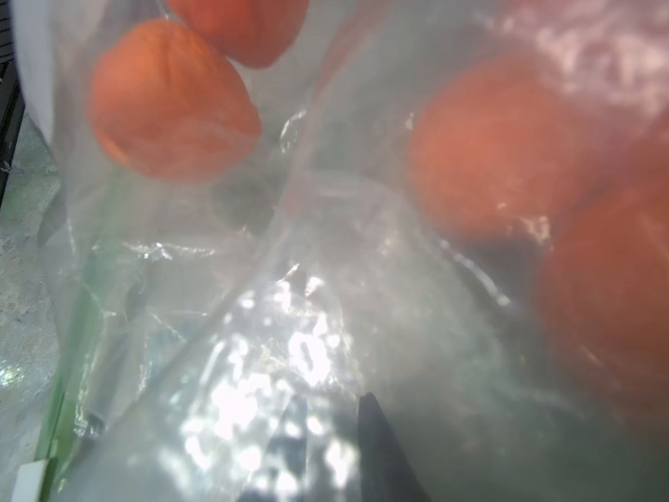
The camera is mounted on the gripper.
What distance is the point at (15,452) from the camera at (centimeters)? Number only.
11.7
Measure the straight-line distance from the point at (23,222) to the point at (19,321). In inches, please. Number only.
3.2
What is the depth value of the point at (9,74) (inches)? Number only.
12.9
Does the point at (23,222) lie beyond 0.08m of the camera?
yes
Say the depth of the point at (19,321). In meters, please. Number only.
0.149
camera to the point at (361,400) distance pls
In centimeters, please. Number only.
7.5
